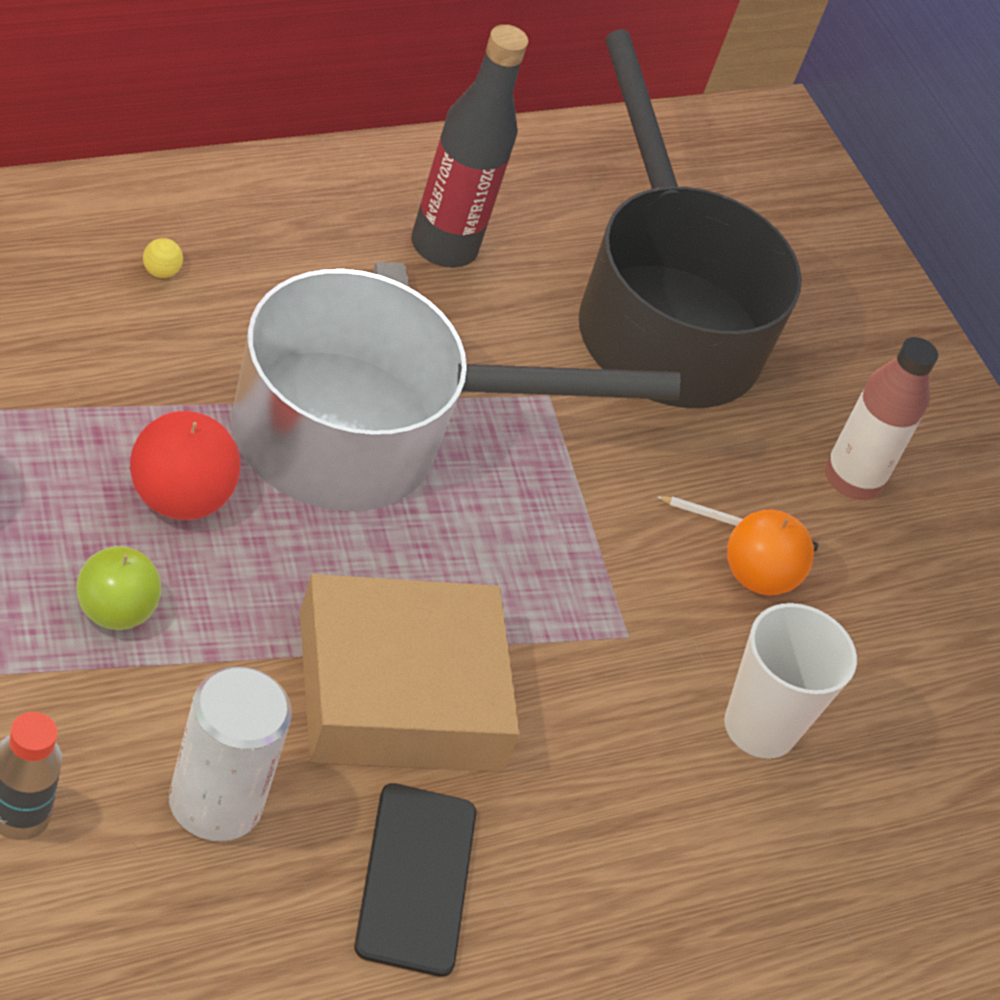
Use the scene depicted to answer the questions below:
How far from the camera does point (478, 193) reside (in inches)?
84.51

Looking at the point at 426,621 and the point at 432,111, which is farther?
the point at 432,111

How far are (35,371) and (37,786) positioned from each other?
43.2 cm

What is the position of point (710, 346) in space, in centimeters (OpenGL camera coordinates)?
(17.1, 12.5, -211.1)

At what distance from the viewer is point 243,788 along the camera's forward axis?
1.741 metres

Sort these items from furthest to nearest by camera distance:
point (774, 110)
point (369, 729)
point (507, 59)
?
point (774, 110), point (507, 59), point (369, 729)

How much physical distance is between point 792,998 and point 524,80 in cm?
108.5

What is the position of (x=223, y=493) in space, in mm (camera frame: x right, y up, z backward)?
(-206, 5, -1933)

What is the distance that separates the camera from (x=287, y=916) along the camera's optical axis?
1.768 m

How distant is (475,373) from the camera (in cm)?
200.3

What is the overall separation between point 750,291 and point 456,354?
0.341 m

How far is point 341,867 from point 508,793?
144 mm

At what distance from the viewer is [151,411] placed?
2027 mm

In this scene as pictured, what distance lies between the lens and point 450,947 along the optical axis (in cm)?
177.3

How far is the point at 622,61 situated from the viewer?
7.402 feet

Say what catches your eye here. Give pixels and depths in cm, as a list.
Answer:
- bottle (882, 422): 208.2 cm
- box (407, 674): 186.1 cm

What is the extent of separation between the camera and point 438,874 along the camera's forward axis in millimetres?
1809

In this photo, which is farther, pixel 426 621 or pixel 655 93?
pixel 655 93
